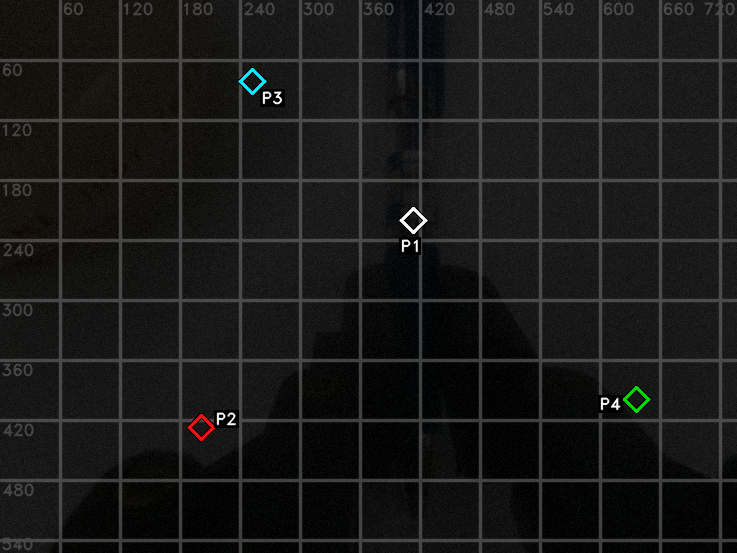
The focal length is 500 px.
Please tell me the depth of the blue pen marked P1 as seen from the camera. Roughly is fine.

9 cm

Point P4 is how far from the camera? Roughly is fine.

11 cm

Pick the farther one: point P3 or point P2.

point P3

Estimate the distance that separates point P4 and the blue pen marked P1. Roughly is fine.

7 cm

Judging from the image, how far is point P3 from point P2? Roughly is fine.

8 cm

